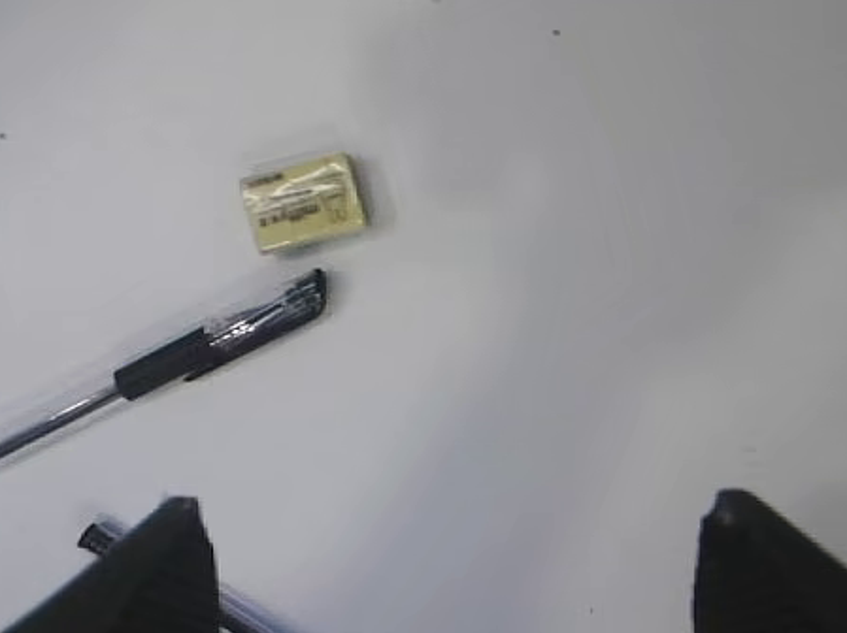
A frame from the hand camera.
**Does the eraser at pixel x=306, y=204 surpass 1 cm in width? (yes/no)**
Yes.

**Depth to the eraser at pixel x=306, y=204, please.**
0.263 m.

